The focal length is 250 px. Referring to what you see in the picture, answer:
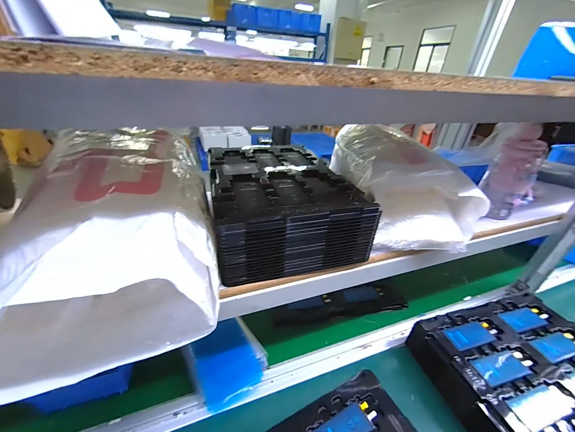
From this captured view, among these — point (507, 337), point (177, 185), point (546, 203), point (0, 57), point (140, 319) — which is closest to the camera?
point (0, 57)

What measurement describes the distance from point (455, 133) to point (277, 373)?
0.835 m

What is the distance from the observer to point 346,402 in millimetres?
423

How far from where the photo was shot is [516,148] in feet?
1.638

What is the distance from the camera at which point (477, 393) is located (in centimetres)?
39.4

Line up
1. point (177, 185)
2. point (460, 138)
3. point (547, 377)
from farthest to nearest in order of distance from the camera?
point (460, 138)
point (547, 377)
point (177, 185)

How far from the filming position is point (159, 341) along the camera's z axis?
27.1cm

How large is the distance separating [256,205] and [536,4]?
1.040 meters

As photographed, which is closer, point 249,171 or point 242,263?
point 242,263

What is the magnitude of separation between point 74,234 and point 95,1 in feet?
0.998

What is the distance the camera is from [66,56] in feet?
0.467

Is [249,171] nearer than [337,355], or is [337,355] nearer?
[249,171]

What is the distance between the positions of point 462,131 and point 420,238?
1.795ft

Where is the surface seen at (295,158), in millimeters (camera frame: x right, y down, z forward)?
(17, -124, 537)

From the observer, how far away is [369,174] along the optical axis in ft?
1.447

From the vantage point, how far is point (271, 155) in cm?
54.4

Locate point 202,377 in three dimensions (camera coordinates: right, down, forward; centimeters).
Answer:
(-14.3, 27.1, 42.1)

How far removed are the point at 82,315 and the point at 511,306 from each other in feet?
2.493

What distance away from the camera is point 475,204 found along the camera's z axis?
1.456ft

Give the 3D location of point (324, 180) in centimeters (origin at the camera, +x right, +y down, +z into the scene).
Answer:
(7.0, -6.6, 47.2)

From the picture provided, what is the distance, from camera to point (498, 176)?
0.539 metres

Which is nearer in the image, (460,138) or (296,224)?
(296,224)

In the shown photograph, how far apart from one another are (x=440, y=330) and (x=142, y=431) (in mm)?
543
